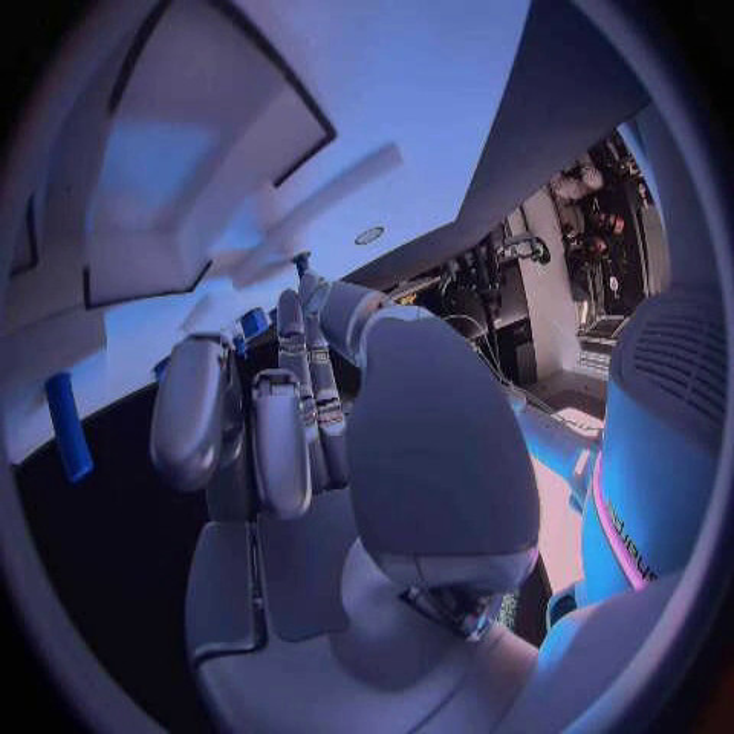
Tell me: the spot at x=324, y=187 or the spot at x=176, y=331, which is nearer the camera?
the spot at x=324, y=187

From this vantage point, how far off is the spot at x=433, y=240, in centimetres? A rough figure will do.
27 cm

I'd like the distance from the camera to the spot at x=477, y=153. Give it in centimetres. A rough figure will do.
8 cm

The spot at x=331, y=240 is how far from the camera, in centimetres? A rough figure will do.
12 cm

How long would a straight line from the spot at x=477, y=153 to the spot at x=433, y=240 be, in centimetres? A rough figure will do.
19 cm

